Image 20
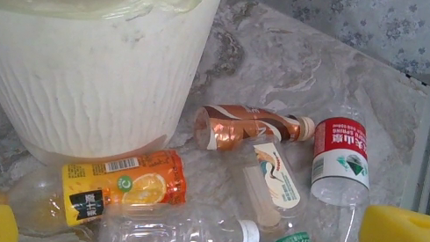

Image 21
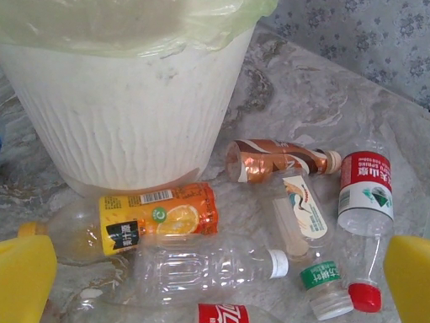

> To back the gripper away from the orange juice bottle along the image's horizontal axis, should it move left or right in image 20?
Right
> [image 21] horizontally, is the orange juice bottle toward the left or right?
Left
